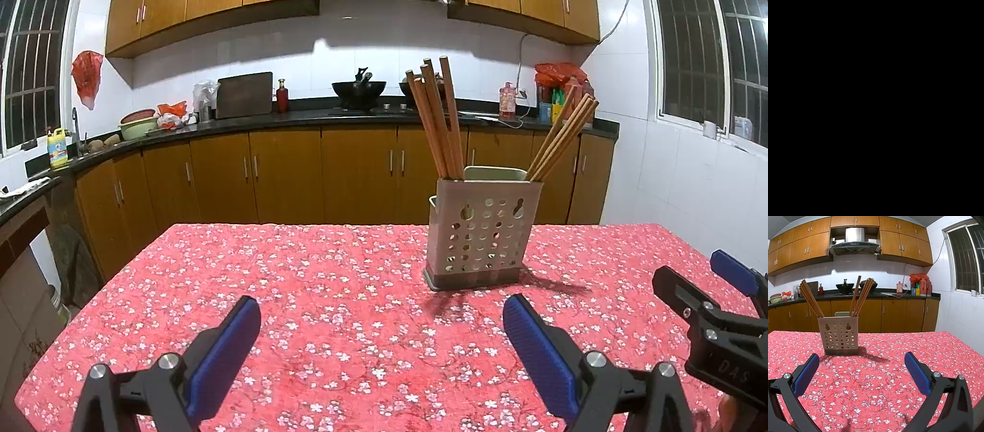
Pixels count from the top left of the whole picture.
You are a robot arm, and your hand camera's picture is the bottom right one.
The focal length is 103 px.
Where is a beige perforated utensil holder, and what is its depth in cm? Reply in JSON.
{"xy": [839, 334], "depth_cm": 33.3}
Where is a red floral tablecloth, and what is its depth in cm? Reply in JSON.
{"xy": [879, 374], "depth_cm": 26.8}
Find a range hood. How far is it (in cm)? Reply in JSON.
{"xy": [854, 244], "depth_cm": 128.7}
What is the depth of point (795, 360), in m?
0.299
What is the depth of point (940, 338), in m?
0.450
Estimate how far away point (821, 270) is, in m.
1.786
